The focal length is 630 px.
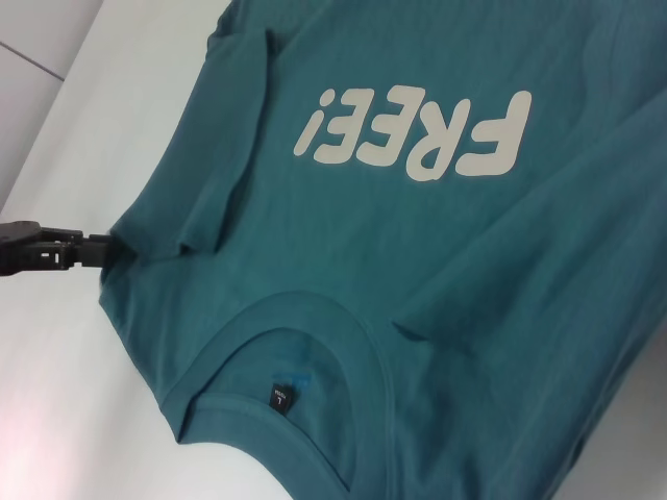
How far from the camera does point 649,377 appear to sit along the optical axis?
25.6cm

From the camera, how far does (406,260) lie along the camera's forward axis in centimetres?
34.7

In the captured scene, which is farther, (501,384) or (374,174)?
(374,174)

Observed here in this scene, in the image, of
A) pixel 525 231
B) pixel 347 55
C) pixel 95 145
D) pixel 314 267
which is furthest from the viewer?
pixel 95 145

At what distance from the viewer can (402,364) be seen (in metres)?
0.324

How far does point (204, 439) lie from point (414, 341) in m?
0.168

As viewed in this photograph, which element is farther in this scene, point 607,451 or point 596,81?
point 596,81

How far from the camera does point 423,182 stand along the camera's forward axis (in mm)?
359

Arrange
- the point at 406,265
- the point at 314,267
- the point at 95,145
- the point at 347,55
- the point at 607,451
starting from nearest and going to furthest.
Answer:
1. the point at 607,451
2. the point at 406,265
3. the point at 314,267
4. the point at 347,55
5. the point at 95,145

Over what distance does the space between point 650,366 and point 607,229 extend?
2.35 inches

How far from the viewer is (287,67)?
493 millimetres

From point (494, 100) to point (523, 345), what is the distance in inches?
5.50

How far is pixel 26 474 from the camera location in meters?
0.540

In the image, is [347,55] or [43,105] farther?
[43,105]

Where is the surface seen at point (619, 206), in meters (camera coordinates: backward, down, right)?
(-0.277, -0.020, 0.122)

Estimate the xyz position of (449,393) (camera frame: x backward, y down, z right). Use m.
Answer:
(-0.300, 0.067, 0.052)

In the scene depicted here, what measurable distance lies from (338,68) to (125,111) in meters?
0.322

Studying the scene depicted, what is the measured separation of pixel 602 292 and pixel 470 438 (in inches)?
3.39

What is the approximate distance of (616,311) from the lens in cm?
26.0

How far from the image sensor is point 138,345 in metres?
0.493

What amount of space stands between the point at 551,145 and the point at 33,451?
0.487m

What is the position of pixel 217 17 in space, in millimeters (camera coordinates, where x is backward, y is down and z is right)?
(-614, -227, -118)

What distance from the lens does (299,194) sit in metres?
0.430
